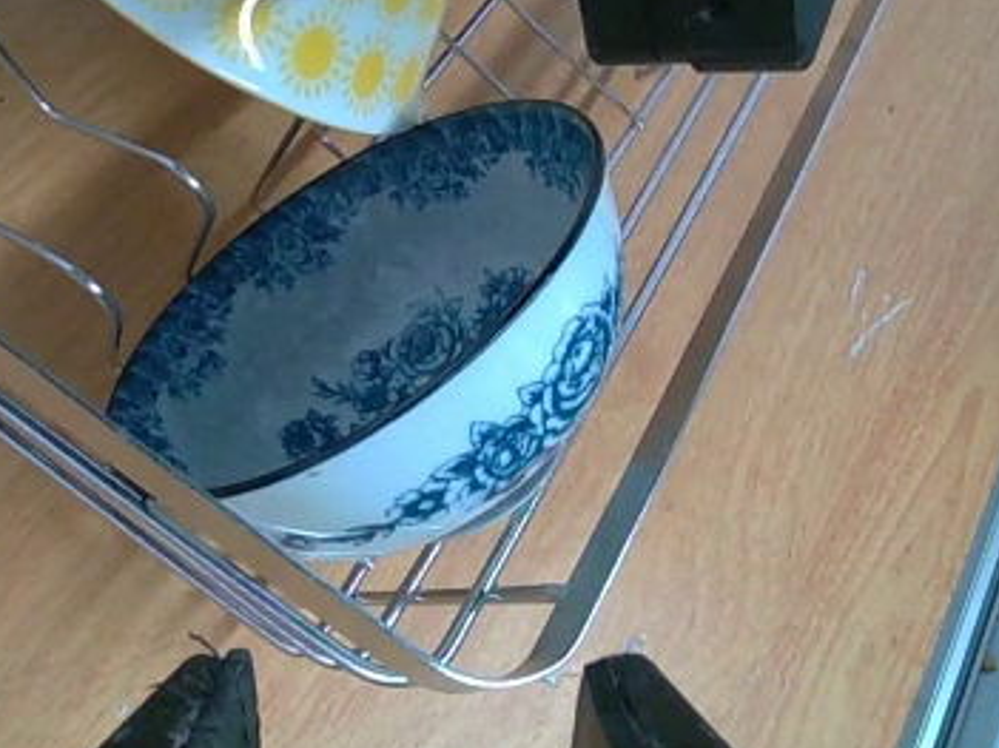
<question>does the blue floral bowl at (x=394, y=362) fall within 7.7 centimetres of gripper tips</question>
<answer>No</answer>
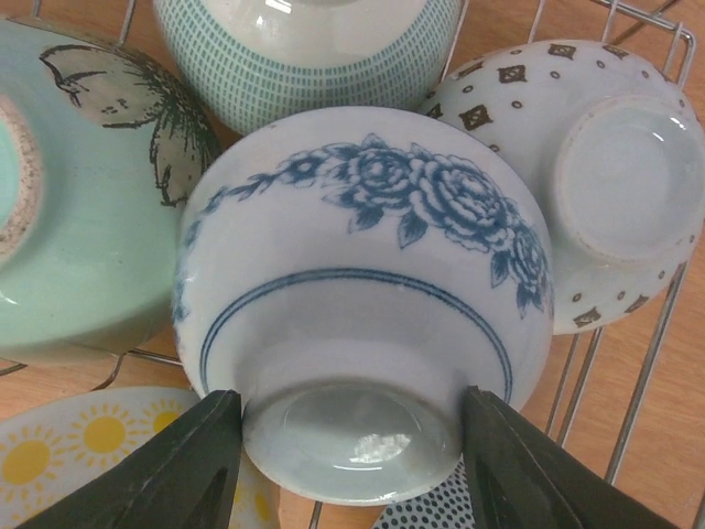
<question>does the blue-flowered bowl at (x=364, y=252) fall within 6 centimetres of gripper tips</question>
<answer>Yes</answer>
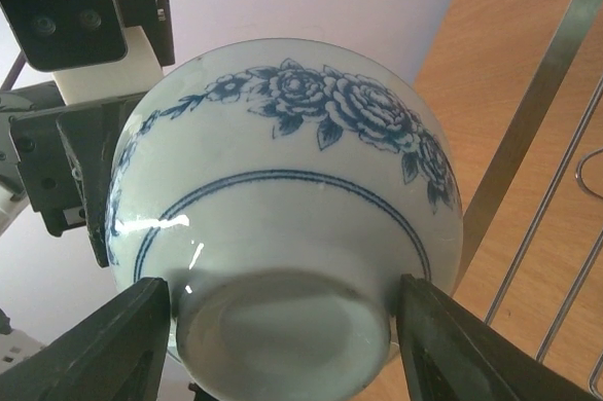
<question>does the bowl at (x=285, y=151) fall within 1 centimetre of gripper tips</question>
<answer>No</answer>
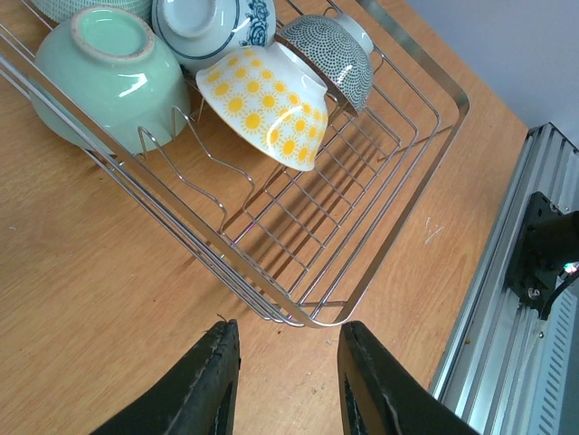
<question>does the grey dotted bowl at (x=339, y=60) fall within 40 centimetres of gripper tips</question>
<answer>Yes</answer>
